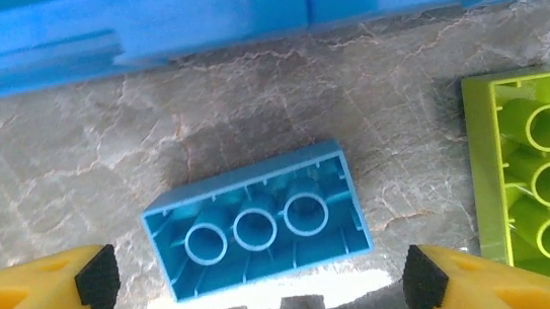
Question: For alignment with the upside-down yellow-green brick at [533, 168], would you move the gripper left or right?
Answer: right

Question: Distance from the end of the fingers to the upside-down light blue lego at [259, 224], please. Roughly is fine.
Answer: 3 cm

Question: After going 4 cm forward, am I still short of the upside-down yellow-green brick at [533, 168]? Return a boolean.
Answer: false

